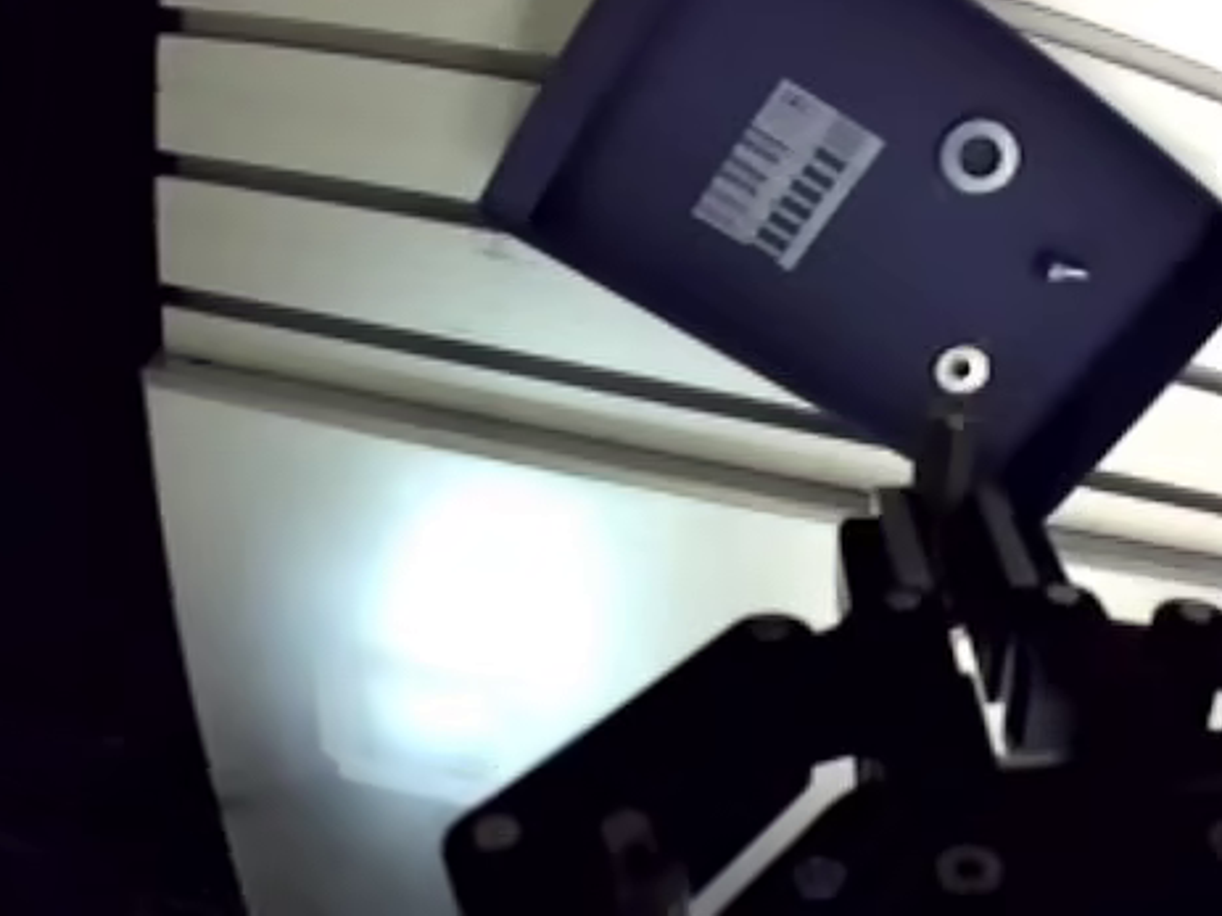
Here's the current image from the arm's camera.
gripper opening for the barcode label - 3.6 centimeters
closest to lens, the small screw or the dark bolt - the dark bolt
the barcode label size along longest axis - 5.1 centimeters
